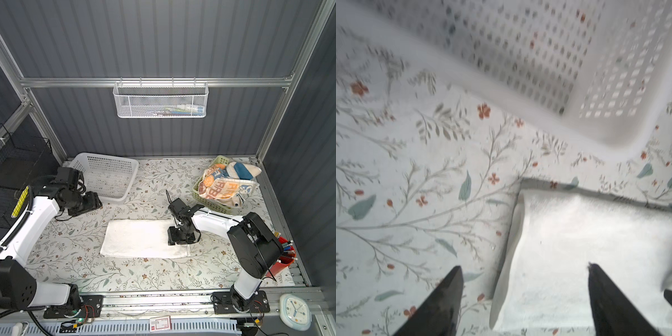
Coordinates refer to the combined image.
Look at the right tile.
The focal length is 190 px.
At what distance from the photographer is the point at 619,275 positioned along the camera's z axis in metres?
0.288

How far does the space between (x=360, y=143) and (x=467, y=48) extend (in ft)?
0.501

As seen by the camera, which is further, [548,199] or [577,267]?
[577,267]

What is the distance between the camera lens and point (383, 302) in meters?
0.242

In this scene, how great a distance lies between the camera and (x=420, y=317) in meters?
0.067

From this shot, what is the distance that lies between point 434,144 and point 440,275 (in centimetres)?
15.3

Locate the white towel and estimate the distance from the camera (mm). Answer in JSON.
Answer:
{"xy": [591, 232], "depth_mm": 268}

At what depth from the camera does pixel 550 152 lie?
25.2 centimetres

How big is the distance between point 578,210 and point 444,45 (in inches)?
10.15

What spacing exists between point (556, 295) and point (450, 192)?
0.212m

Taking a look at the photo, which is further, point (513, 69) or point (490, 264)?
point (490, 264)

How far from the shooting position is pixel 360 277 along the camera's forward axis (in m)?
0.235

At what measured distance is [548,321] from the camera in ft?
0.910

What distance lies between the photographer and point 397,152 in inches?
8.94

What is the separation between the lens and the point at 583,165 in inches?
10.28

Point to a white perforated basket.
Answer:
(620, 128)

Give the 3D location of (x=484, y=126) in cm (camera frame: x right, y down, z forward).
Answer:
(-2.2, -4.7, 23.7)

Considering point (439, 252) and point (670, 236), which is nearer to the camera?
point (439, 252)

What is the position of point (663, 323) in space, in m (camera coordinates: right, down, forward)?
(0.291, 0.267, 0.312)
